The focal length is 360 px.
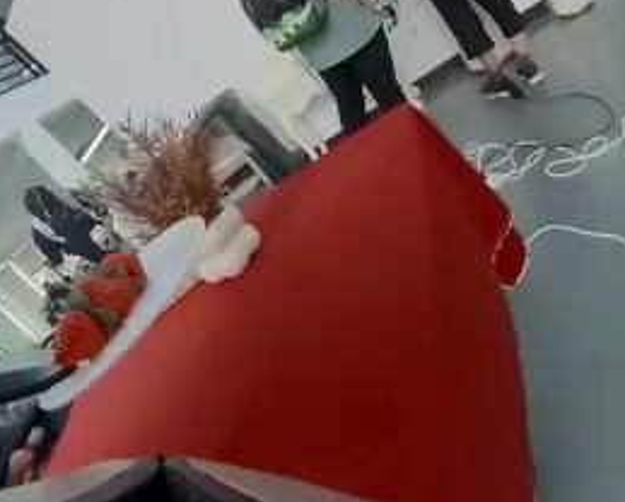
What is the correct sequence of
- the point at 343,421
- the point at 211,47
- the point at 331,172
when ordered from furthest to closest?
the point at 211,47 → the point at 331,172 → the point at 343,421

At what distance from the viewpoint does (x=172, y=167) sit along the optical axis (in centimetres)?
42.7

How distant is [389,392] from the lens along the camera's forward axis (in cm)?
21.2

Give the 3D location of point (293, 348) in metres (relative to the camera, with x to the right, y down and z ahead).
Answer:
(-0.013, 0.079, 0.298)

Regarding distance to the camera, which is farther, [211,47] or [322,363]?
[211,47]

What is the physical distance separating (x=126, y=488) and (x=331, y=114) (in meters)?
3.441

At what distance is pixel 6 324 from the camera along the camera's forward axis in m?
3.554

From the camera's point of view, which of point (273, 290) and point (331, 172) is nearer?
point (273, 290)

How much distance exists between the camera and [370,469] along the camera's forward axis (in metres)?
0.175

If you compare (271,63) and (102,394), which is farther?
(271,63)

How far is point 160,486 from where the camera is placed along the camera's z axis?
0.280ft

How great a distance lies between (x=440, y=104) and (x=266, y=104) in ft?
4.717

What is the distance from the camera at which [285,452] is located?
211 millimetres

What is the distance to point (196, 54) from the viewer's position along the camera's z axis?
3066mm

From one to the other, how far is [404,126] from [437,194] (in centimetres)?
19.8

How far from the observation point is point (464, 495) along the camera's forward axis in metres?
0.162

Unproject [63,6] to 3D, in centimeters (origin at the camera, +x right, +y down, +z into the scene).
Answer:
(-228.2, -266.0, 280.6)

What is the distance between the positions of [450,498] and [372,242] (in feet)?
0.767

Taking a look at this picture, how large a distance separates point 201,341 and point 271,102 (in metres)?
3.154

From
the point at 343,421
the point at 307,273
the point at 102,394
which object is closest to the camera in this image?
the point at 343,421

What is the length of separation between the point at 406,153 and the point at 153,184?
31.3cm

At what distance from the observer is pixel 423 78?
3036 mm

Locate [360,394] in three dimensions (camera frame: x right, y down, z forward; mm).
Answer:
(32, 86, 222)
